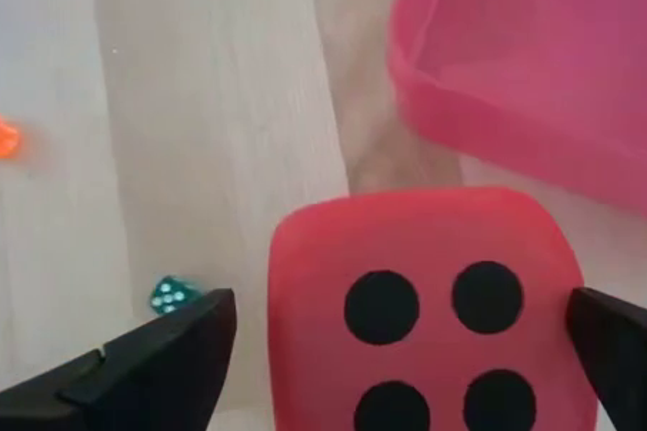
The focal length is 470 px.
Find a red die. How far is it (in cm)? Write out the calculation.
Pixel: (434, 397)
Endpoints: (269, 338), (569, 338)
Apparent span = 569 − 269 = 300 px
Physical span ≈ 6.9 cm
Depth = focal length × physical span ÷ apparent span = 470 × 6.9 ÷ 300 = 10.8 cm
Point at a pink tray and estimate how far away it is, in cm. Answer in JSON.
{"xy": [629, 84], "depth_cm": 19.5}
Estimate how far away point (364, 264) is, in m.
0.106
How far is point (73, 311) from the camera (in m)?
0.181
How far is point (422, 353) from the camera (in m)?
0.105
